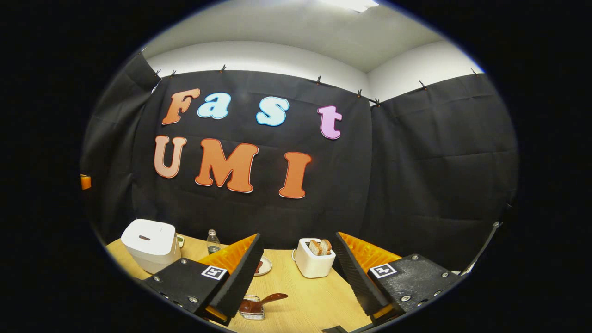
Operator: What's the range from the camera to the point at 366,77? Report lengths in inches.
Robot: Looks like 60.8 in.
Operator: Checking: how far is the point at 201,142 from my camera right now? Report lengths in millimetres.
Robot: 733 mm, roughly.
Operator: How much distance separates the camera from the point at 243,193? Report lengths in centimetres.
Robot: The point at 243,193 sits about 80.8 cm away.
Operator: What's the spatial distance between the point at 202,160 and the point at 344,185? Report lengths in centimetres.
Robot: Approximately 92.5 cm.
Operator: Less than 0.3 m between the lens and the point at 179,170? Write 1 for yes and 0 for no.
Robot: 0
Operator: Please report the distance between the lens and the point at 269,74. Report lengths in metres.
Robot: Estimated at 0.856 m.
